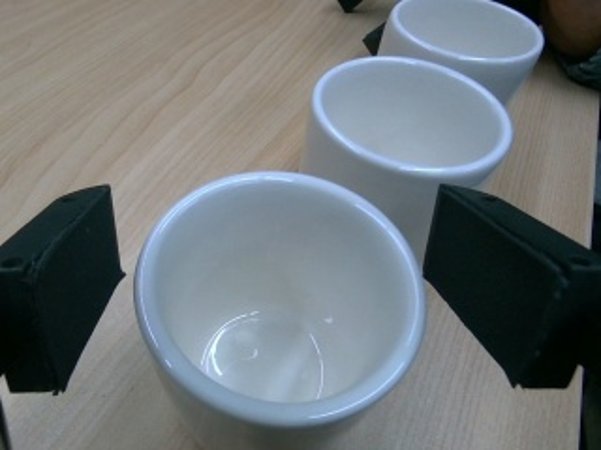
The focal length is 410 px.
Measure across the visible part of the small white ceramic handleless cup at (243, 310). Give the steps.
Physical size ≈ 6.1 cm
Edge pixels: (136, 310), (425, 310)
Size in the image = 425 − 136 = 289 px
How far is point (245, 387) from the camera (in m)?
0.138
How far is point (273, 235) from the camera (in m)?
0.119
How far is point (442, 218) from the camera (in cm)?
9.7
